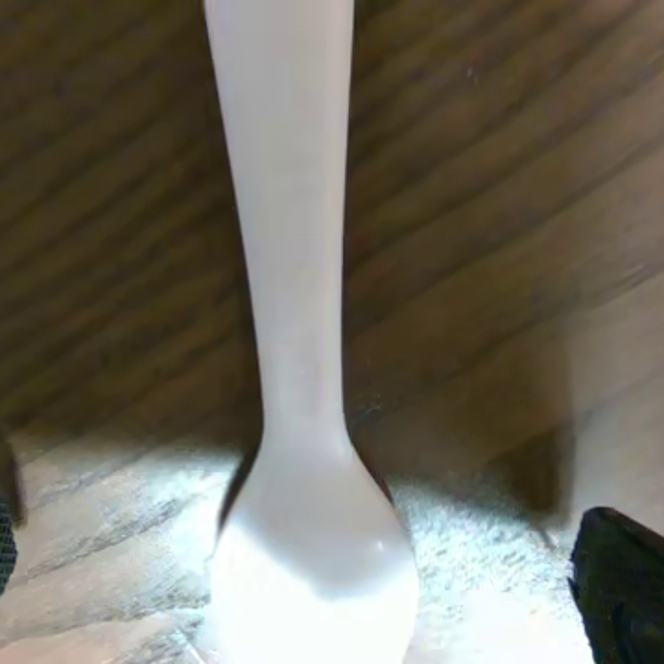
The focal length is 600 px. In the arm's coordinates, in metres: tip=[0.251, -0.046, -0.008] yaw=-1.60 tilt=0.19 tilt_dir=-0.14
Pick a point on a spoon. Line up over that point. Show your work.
Spoon: at (316, 587)
Going straight down, the gripper lands at: (286, 526)
Error right in the image ≈ 0.005 m
Error up in the image ≈ -0.013 m
Image right, in the arm's axes = (cos(yaw), sin(yaw)) = (cos(-1.60), sin(-1.60)) = (-0.029, -1.000)
Image up, in the arm's axes = (-sin(yaw), cos(yaw)) = (1.000, -0.029)
Move = error right × image right + error up × image up = 0.005 × (-0.029, -1.000) + (-0.013) × (1.000, -0.029) = (-0.013, -0.005) m
Goal = tip + move = (0.251, -0.046) + (-0.013, -0.005) = (0.238, -0.051) m
Distance to move = √((-0.013)² + (-0.005)²) = 0.014 m
Lined up before the move (within 0.02 m)? 0.014 < 0.02, so yes
